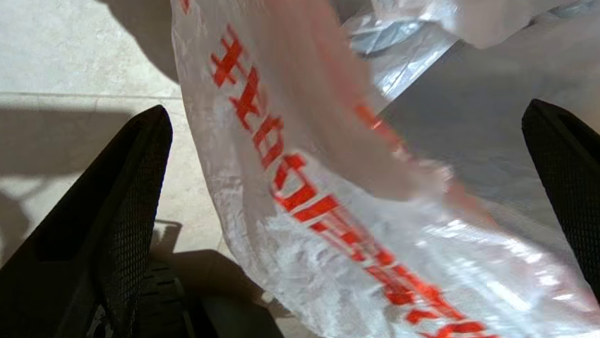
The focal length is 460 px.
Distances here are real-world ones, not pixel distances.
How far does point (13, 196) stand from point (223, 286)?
37.1cm

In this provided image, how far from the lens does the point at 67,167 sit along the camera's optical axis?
1.635ft

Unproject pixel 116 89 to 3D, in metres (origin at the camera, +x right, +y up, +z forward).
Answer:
(-0.188, 0.081, 0.462)

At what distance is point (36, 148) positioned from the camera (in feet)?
1.537

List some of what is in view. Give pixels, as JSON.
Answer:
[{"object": "new bag", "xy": [348, 220]}]

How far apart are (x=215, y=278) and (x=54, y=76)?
42.7cm

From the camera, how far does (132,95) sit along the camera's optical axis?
1.557ft

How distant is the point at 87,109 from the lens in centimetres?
46.3

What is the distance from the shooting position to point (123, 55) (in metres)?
0.442

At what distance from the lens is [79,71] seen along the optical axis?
0.434 m

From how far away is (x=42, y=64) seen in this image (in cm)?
41.5

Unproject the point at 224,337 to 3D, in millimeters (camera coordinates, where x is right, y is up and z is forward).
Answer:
(-101, -223, 621)

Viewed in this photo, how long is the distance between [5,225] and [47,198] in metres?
0.055

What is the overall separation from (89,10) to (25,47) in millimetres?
65

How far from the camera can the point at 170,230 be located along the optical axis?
634 mm
